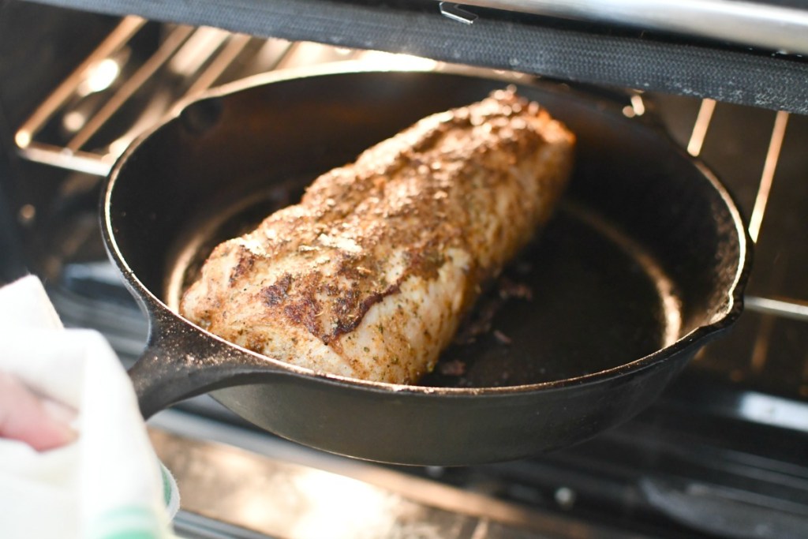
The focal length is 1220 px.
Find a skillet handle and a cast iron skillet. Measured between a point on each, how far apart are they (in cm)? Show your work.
Skillet handle: pixel (188, 365), depth ≈ 41.6 cm
Cast iron skillet: pixel (534, 348), depth ≈ 55.9 cm
Difference in the image plane ≈ 13.3 cm
Depth difference = 55.9 - 41.6 = 14.3 cm
Total distance = sqrt(difference in the image plane^2 + depth difference^2) = sqrt(13.3^2 + 14.3^2) = 19.5 cm
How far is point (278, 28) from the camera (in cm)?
47.9
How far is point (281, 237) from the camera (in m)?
0.511
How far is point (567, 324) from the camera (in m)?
0.574
